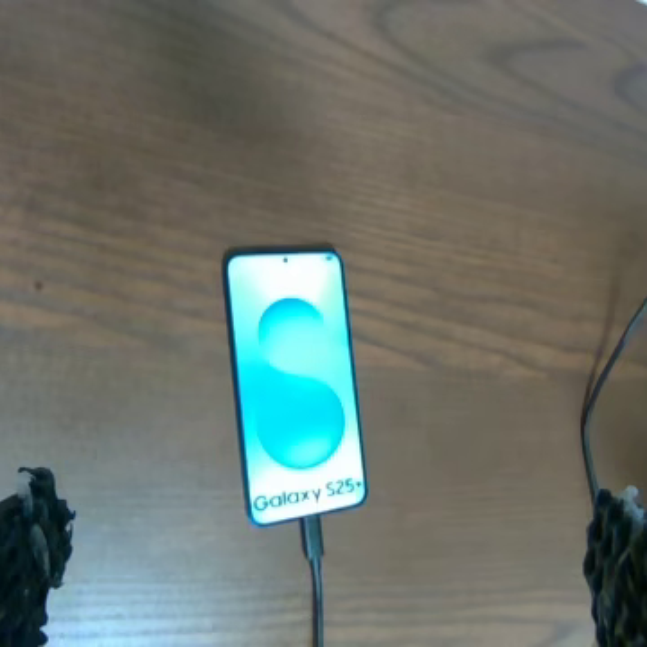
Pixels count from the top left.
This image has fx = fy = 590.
Longest visible extent of the phone?
[A] 819 mm [B] 472 mm [C] 157 mm [D] 272 mm
=> [C] 157 mm
How much is the width of the phone?
[A] 74 mm [B] 21 mm [C] 40 mm
=> [A] 74 mm
